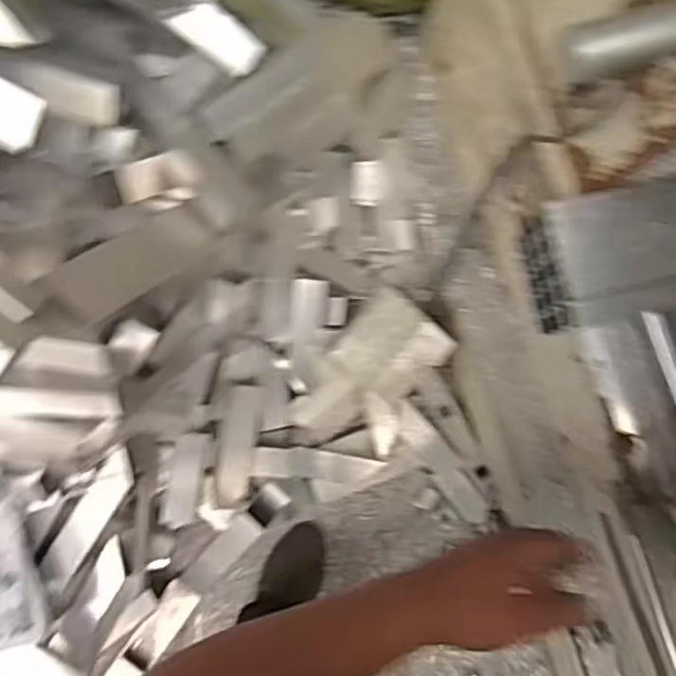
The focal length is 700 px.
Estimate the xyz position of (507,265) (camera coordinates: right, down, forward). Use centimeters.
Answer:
(26.8, -11.5, 111.2)

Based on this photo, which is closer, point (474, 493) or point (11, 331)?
point (11, 331)

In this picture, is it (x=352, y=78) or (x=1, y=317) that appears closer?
(x=1, y=317)

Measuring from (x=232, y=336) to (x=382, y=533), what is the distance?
0.462 meters

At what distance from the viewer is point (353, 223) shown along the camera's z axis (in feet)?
3.878

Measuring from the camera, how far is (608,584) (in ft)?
3.593

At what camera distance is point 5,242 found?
33.24 inches

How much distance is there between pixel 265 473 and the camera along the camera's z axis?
46.03 inches

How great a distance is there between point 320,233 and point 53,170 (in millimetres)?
437

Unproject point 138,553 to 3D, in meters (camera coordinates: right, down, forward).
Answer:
(-0.311, 0.336, 1.092)

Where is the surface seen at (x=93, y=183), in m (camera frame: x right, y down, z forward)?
(-0.325, -0.206, 0.930)

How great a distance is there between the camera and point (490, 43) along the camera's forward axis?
932 mm

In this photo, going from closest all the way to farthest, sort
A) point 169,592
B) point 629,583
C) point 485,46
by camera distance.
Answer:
point 485,46, point 629,583, point 169,592

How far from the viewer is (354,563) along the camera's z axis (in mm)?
1254

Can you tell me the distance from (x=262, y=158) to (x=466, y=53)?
343mm

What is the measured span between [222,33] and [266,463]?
0.663 m

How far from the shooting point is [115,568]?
3.700ft

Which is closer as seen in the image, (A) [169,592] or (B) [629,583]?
(B) [629,583]

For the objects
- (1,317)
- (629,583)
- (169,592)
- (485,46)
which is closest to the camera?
(1,317)

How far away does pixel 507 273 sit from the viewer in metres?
1.115

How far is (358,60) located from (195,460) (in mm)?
705

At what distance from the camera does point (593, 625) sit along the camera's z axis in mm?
1113

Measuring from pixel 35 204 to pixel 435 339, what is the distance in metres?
0.624
